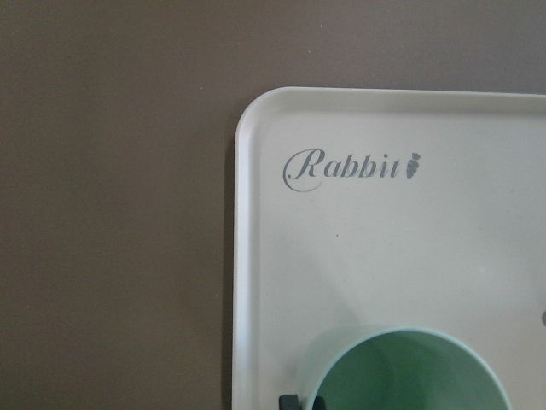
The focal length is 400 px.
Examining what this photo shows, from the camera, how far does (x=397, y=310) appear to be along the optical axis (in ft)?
0.78

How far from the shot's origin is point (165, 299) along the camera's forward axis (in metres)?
0.23

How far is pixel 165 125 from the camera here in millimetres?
245

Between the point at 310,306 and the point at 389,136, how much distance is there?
0.12m

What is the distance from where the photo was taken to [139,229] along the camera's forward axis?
23.5 cm

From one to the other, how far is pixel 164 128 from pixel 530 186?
236 millimetres

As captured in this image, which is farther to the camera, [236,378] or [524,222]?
[524,222]

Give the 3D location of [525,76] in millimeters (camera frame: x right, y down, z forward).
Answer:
(171, -89, 269)

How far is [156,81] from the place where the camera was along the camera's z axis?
249mm

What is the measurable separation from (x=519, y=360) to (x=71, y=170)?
293mm

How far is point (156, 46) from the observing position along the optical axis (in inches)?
9.94

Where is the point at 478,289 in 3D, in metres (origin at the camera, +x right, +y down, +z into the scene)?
(0.125, 0.051, 0.243)

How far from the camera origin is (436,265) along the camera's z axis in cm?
24.3

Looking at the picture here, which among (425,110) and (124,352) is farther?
(425,110)

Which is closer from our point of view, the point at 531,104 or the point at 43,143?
the point at 43,143

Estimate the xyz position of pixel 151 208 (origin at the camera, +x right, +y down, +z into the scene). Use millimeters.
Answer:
(-73, 1, 237)

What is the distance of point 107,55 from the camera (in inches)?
9.81

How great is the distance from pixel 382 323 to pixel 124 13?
25.2 cm

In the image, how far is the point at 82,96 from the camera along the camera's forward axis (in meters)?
0.24

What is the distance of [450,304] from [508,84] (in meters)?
0.15
